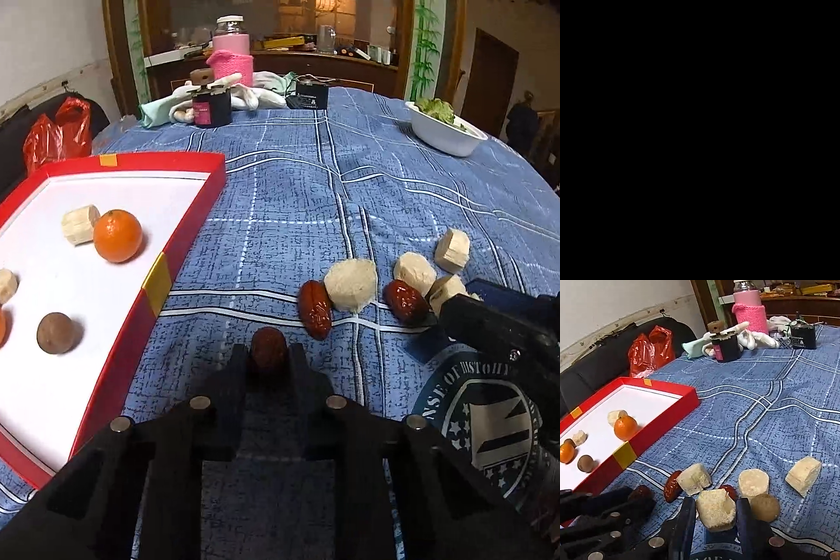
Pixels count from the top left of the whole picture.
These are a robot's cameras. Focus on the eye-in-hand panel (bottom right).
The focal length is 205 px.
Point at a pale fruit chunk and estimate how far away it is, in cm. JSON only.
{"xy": [716, 510], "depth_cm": 11.5}
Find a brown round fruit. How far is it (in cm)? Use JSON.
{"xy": [764, 506], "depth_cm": 13.7}
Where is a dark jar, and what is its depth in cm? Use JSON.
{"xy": [726, 347], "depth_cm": 38.7}
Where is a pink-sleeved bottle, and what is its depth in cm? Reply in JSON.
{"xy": [747, 311], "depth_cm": 41.5}
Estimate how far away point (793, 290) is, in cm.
89.2
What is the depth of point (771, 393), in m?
0.263
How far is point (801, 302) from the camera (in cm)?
84.3
